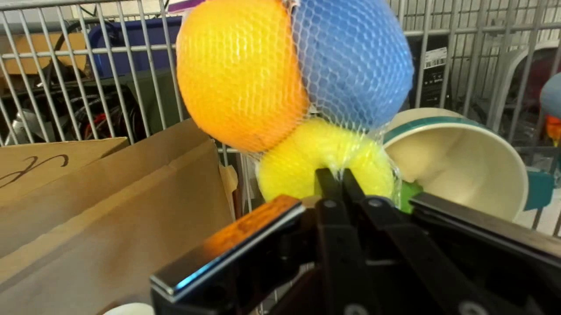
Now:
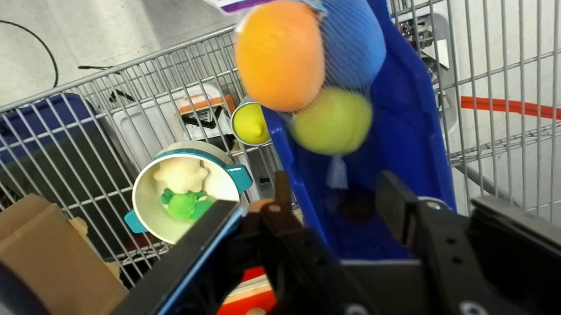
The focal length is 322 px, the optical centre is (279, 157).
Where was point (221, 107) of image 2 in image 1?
hidden
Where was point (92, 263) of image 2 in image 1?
hidden
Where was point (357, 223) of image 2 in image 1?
out of view
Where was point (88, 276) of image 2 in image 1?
hidden
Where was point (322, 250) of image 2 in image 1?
on the gripper
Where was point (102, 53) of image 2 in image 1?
out of view
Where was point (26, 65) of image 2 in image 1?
out of view
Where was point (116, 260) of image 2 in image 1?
hidden
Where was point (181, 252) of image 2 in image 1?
on the gripper
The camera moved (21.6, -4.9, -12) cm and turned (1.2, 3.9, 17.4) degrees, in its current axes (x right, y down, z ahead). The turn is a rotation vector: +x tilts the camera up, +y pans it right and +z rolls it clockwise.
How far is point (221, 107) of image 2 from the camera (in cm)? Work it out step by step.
Same point in image 1: hidden, so can't triangulate
Depth by eye: about 75.6 cm
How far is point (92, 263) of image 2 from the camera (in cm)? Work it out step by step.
Same point in image 1: hidden, so can't triangulate
Depth by eye: about 46.0 cm
